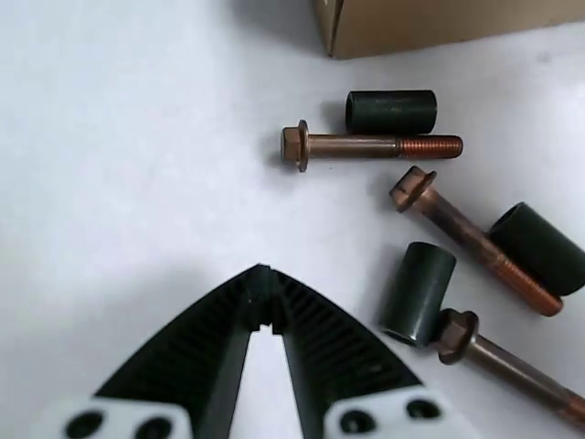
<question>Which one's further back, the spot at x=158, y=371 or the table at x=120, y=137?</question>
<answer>The table at x=120, y=137 sits farther back.</answer>
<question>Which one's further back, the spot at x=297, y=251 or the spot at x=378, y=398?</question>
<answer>The spot at x=297, y=251 sits farther back.</answer>
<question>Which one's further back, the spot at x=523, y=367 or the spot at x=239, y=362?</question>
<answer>The spot at x=523, y=367 sits farther back.</answer>
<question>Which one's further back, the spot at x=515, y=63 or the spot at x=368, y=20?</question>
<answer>The spot at x=515, y=63 sits farther back.</answer>
